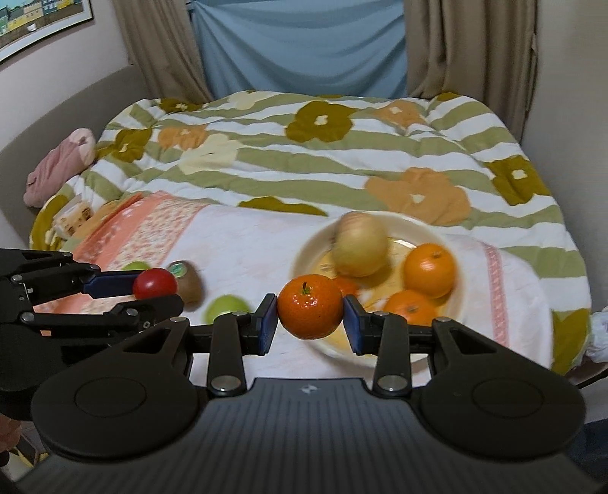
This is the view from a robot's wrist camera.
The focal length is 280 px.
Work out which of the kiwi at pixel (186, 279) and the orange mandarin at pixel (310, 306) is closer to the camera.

the orange mandarin

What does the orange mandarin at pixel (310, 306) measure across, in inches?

around 1.3 in

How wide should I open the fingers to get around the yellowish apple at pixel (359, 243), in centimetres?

around 5.9 cm

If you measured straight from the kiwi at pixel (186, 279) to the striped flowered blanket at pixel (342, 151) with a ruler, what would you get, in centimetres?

around 65.4 cm

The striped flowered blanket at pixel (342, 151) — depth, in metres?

around 0.838 m

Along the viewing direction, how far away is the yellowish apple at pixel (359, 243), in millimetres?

around 284 mm

